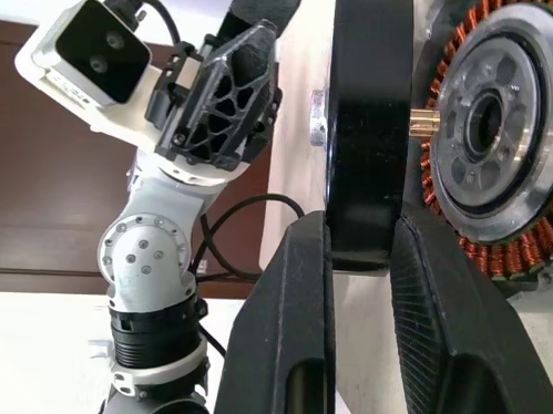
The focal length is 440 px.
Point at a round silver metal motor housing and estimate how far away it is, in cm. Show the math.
Pixel: (509, 102)
Edge pixels: (480, 241), (531, 4)
Apparent span = √((531 − 480)² + (241 − 4)²) = 242 px
True span ≈ 6.2 cm
Depth = focal length × true span / apparent span = 440 × 6.2 / 242 = 11.3 cm
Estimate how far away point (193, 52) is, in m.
0.211
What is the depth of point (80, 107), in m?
0.195
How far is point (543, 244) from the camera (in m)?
0.094
